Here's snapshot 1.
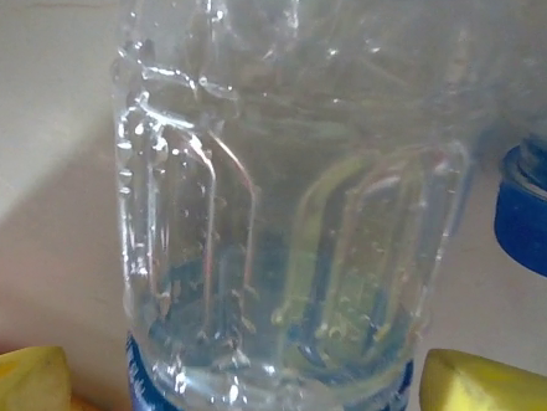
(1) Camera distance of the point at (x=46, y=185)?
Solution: around 13.1 centimeters
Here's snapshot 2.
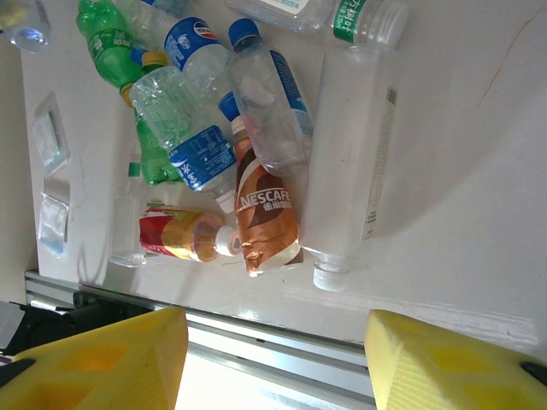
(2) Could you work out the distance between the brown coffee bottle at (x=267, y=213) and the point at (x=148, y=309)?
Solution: around 30.4 centimeters
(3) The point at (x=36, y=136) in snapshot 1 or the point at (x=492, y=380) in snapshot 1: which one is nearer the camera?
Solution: the point at (x=492, y=380) in snapshot 1
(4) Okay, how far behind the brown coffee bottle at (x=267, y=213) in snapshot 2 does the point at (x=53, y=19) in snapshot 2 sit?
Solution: around 28.2 centimeters
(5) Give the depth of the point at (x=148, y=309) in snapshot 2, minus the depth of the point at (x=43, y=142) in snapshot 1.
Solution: 38.0 centimeters
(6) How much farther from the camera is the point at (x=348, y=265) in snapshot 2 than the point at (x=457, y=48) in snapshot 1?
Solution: 17.9 centimeters
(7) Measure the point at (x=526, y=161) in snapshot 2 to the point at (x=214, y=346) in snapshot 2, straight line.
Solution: around 39.2 centimeters
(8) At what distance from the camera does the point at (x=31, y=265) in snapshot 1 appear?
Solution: around 14.6 centimeters
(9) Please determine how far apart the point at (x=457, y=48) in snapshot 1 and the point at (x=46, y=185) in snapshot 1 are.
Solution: around 11.0 centimeters
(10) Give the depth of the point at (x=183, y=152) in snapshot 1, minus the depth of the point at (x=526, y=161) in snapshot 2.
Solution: -12.8 centimeters
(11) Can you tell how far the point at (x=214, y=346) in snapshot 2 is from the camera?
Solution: around 43.8 centimeters
